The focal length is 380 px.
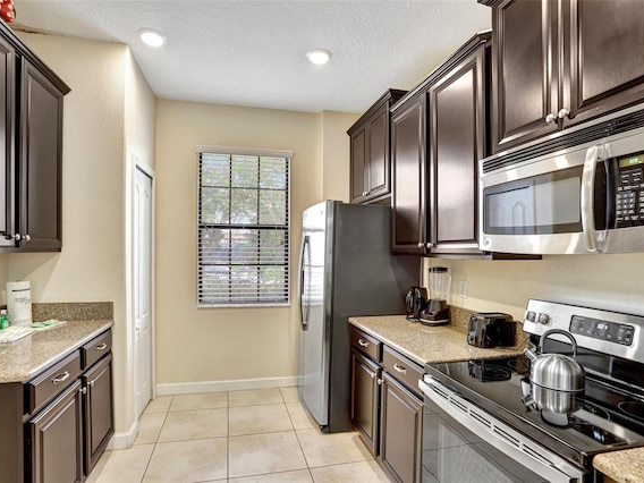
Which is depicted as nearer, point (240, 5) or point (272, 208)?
point (240, 5)

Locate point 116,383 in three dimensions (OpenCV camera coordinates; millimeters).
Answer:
(-1453, 1004, 2649)

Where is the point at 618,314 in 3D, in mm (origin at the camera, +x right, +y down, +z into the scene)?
(1149, 284, 1493)

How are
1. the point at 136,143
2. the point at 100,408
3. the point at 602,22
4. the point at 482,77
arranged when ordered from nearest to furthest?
the point at 602,22 → the point at 482,77 → the point at 100,408 → the point at 136,143

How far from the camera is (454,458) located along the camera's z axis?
155 centimetres

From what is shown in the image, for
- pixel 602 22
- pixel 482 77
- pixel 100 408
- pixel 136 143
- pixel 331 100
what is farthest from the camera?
pixel 331 100

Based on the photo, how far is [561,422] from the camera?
1.18m

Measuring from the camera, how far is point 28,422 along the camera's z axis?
1.56 metres

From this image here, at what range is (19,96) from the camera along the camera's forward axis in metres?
2.02

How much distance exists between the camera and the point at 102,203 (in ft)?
8.52

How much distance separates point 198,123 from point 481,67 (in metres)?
2.69

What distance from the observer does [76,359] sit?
6.64 ft

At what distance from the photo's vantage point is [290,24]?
2.39m

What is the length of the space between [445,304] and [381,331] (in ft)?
1.89

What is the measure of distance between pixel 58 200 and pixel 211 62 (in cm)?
147

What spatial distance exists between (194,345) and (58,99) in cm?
234

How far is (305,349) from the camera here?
131 inches

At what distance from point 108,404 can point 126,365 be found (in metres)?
0.26

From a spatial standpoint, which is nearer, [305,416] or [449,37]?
[449,37]

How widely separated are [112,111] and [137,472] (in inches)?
94.3

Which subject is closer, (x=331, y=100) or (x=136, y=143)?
(x=136, y=143)

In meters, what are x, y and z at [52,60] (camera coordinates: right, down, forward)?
(-1.83, -1.23, 2.54)

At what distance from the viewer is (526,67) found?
62.5 inches
